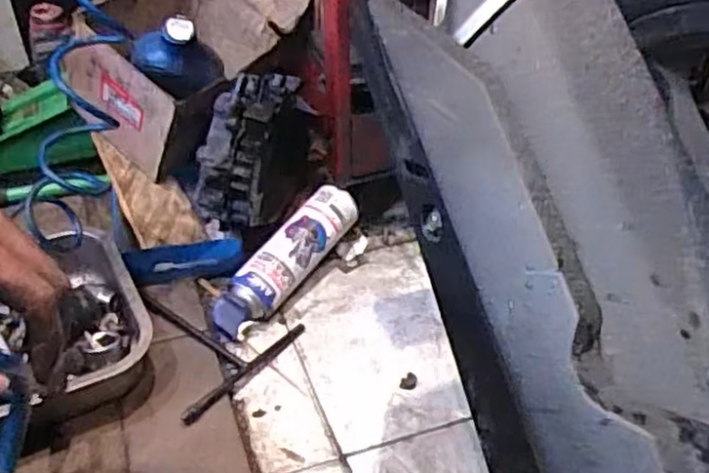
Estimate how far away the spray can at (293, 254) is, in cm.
90.3
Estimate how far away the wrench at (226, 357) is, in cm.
85.2
